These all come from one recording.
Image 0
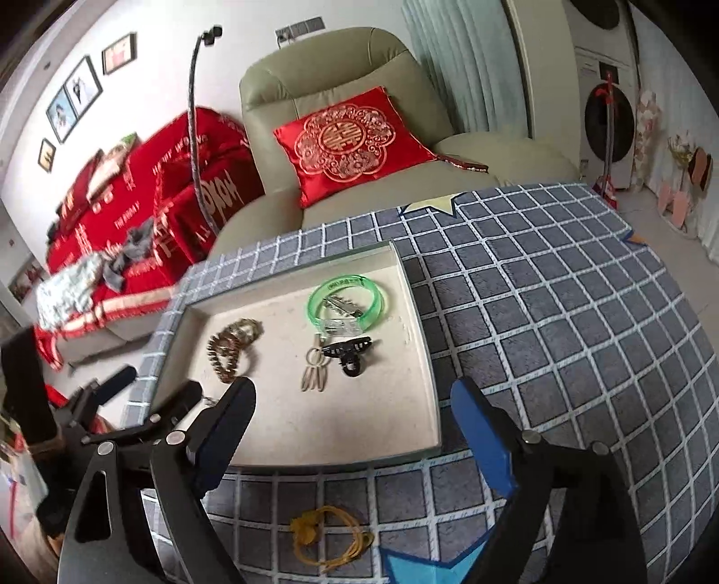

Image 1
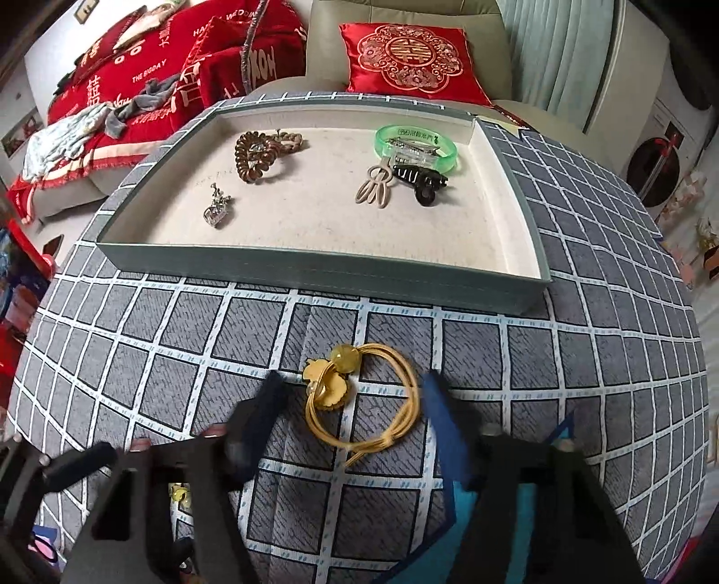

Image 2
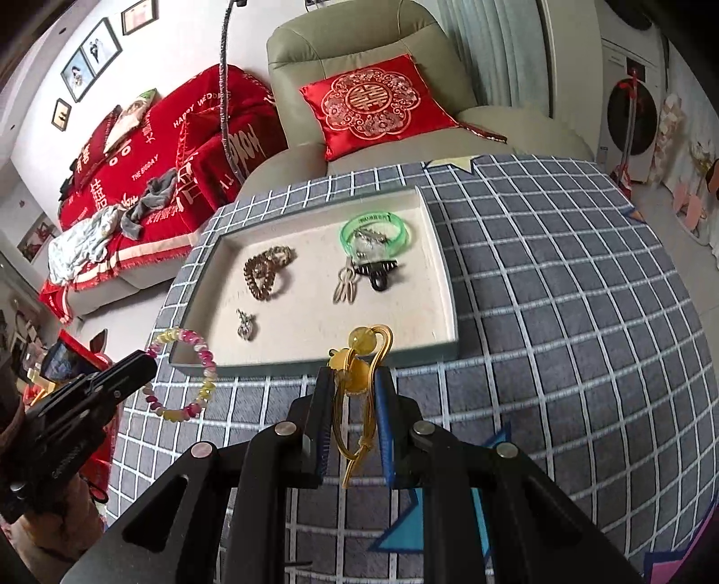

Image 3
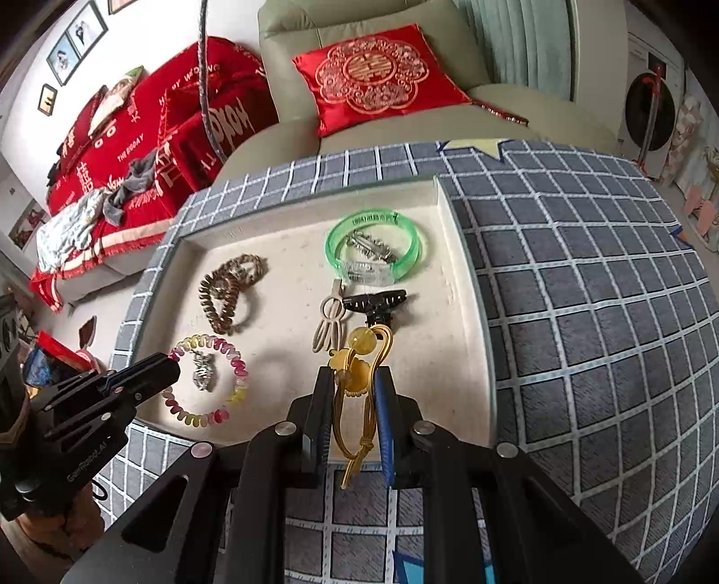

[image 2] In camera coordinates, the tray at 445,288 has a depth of 22.7 centimeters.
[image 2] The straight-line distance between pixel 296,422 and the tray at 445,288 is 18.1 centimeters.
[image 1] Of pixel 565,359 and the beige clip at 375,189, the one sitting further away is the beige clip at 375,189.
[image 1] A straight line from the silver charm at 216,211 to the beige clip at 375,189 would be 11.6 centimeters long.
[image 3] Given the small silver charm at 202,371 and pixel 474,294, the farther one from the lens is the small silver charm at 202,371.
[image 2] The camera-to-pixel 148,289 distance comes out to 150.7 centimeters.
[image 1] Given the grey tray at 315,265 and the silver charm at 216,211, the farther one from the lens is the silver charm.
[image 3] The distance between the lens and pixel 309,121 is 70.1 centimeters.
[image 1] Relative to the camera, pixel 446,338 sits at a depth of 13.4 centimeters.
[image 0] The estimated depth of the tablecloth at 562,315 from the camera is 19.8 centimeters.
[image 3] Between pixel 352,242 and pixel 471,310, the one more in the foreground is pixel 471,310.
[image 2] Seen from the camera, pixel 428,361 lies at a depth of 20.9 centimeters.
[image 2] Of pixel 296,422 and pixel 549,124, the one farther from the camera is pixel 549,124.
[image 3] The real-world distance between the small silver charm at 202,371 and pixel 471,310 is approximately 21.1 centimeters.
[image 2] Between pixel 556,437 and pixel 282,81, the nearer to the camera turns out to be pixel 556,437.
